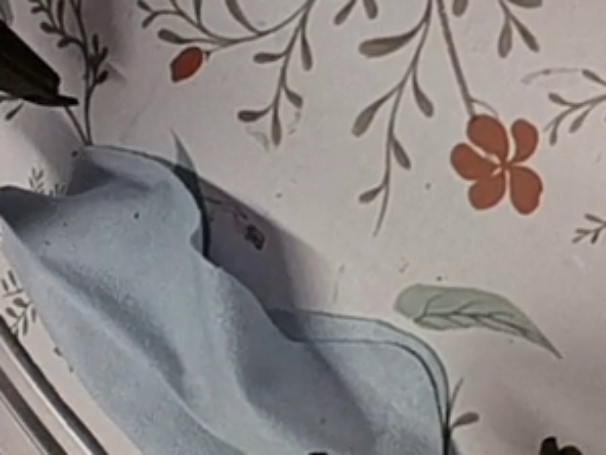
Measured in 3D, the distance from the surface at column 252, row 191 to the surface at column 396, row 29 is 4.6 cm.
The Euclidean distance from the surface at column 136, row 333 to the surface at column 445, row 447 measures 7.2 cm.
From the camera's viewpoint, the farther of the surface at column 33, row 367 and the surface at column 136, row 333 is the surface at column 33, row 367.
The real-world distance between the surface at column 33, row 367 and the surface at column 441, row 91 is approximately 14.5 cm.
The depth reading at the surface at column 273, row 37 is 14.5 cm.
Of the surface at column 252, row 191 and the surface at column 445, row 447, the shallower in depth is the surface at column 445, row 447.
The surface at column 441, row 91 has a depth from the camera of 12.5 cm.
